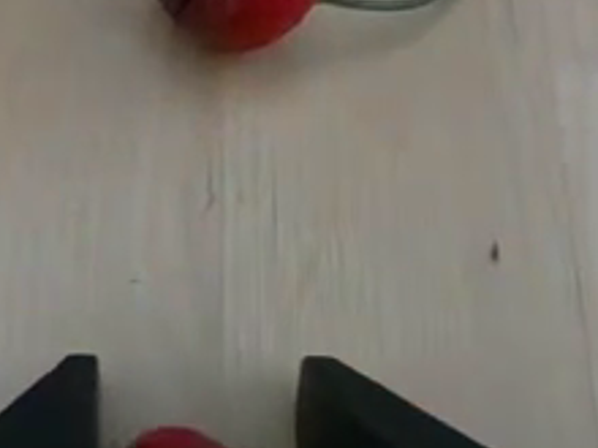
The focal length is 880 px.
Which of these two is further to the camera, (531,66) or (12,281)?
(531,66)

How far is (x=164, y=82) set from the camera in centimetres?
12.5

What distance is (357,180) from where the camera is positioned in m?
0.127

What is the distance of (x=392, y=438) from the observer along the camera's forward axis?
0.277 feet

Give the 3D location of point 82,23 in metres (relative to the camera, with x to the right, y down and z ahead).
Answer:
(-0.031, -0.029, 0.125)

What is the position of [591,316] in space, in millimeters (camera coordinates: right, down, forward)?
(38, 12, 128)

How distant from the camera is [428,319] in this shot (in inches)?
4.81

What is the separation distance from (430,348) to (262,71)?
0.045m

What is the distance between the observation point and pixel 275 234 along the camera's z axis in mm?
121

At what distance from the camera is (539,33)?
0.142 meters

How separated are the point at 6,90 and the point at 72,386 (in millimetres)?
49

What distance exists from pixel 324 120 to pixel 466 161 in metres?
0.020

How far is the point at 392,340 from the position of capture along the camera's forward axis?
0.120 m

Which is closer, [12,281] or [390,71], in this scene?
[12,281]

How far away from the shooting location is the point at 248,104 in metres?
0.127

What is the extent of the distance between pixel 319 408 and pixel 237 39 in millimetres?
56

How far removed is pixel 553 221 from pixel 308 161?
3.4 cm

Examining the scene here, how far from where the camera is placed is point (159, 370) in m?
0.111

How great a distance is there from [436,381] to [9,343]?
5.5 centimetres

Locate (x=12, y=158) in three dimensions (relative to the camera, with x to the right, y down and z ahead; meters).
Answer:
(-0.039, -0.009, 0.116)

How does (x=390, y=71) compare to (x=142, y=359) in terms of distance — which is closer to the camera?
(x=142, y=359)
